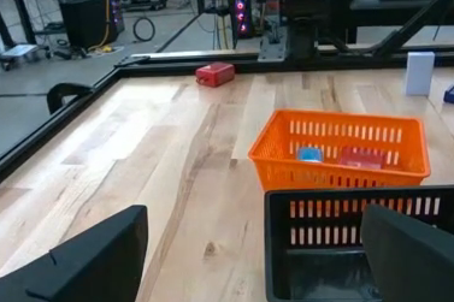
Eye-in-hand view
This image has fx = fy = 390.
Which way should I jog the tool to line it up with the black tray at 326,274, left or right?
right
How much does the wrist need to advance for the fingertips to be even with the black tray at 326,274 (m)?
0.153 meters
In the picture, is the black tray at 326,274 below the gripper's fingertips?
yes
